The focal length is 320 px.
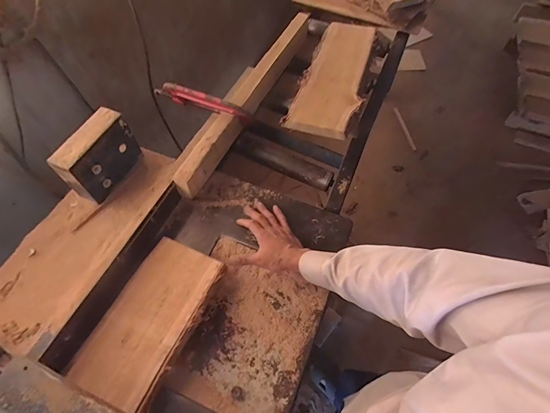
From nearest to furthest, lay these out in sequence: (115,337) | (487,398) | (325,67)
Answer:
(487,398)
(115,337)
(325,67)

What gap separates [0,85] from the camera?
817 millimetres

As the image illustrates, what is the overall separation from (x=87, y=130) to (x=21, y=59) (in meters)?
0.340

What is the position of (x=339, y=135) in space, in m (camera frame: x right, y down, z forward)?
(0.164, -0.181, 0.819)

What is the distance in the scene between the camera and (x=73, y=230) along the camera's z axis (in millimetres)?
761

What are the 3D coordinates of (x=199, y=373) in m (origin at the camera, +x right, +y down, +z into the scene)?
(-0.142, 0.317, 0.606)

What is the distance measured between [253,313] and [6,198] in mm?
799

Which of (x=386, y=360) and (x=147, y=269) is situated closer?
(x=147, y=269)

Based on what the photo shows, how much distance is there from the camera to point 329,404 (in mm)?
1358

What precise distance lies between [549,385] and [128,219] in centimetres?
75.3

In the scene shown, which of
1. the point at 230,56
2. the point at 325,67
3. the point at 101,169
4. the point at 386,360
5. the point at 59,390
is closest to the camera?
the point at 59,390

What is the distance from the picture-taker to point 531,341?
9.95 inches

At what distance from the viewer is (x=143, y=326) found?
600mm

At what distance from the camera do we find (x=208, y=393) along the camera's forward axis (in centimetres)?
58.9

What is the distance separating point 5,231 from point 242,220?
0.745 m

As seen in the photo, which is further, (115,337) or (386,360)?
(386,360)

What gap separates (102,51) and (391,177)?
1.632 meters

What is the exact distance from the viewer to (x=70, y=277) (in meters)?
0.704

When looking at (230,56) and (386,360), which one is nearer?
(386,360)

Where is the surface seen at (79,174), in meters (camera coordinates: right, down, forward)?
(-0.425, -0.069, 0.697)

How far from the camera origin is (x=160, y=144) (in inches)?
62.80

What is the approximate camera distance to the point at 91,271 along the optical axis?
689 millimetres

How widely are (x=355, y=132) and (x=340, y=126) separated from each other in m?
0.071
